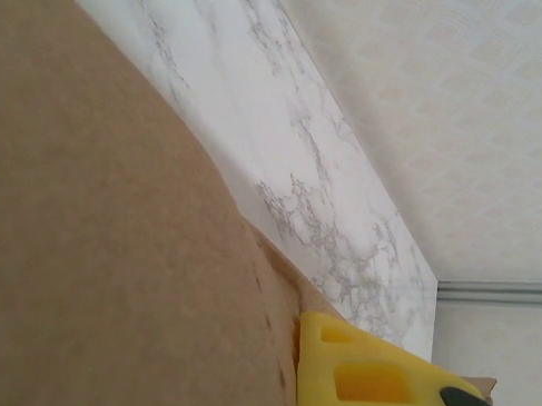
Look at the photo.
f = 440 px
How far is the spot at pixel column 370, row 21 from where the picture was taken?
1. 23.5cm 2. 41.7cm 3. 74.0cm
2

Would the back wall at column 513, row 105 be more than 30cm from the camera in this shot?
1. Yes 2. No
1

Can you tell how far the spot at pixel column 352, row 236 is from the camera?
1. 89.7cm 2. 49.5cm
2

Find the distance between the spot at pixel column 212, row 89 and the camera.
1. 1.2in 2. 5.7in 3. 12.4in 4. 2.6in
3

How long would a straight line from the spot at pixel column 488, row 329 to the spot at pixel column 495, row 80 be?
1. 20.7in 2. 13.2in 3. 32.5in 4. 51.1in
1

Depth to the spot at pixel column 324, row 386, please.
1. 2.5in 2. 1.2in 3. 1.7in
1

